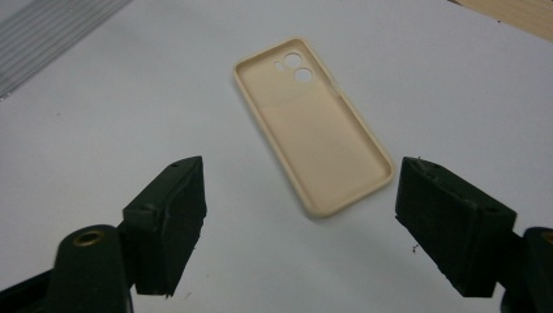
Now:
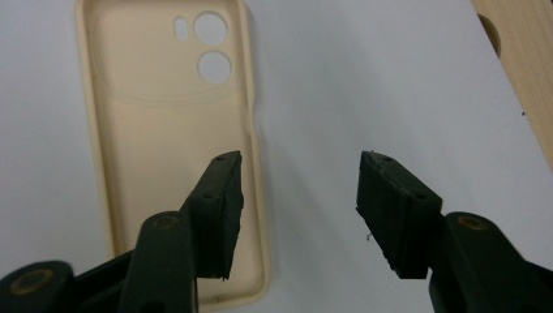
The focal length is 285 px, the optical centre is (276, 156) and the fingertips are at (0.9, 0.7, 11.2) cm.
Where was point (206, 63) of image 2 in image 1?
[298, 75]
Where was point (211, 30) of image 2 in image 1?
[294, 60]
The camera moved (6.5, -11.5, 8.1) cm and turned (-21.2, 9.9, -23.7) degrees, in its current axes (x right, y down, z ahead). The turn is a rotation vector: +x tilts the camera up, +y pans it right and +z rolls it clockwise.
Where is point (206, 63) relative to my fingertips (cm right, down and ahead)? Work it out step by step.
Match in image 1: (298, 75)
Lens distortion: small
Without the rotation = (298, 75) rotated by (21.2, -9.9, 23.7) degrees = (310, -45)
Disparity in y = -45 - 63 = -108 px
Pixels from centre = -45 - 156 = -201 px
Depth = (focal length * move down - pixels from centre * move ahead) / disparity = (285 * (-11.5) - (-201) * 8.1) / (-108) = (-3277.5 - (-1628.1)) / (-108) = -1649.4 / (-108) = 15.3 cm
Right of the camera = (x - centre x) * depth / focal length = (206 - 276) * 15.3 / 285 = -3.8 cm
Down from the camera = (y - centre y) * depth / focal length = (63 - 156) * 15.3 / 285 = -5.0 cm
From the fingertips = (right, down, depth) - fingertips = (-3.8, -5.0, 15.3) - (0.9, 0.7, 11.2) = (-4.7, -5.7, 4.1) cm
Between the fingers? no
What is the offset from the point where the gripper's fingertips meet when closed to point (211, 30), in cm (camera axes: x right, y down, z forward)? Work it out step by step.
Match in image 1: (294, 60)
Lens distortion: small
Without the rotation = (294, 60) rotated by (21.2, -9.9, 23.7) degrees = (314, -67)
Disparity in x = 314 - 211 = 103 px
Pixels from centre = 314 - 276 = 38 px
Depth = (focal length * move right - pixels from centre * move ahead) / disparity = (285 * 6.5 - 38 * 8.1) / 103 = (1852.5 - 307.8) / 103 = 1544.7 / 103 = 15.0 cm
Right of the camera = (x - centre x) * depth / focal length = (211 - 276) * 15.0 / 285 = -3.4 cm
Down from the camera = (y - centre y) * depth / focal length = (30 - 156) * 15.0 / 285 = -6.6 cm
From the fingertips = (right, down, depth) - fingertips = (-3.4, -6.6, 15.0) - (0.9, 0.7, 11.2) = (-4.3, -7.3, 3.8) cm
Between the fingers? no
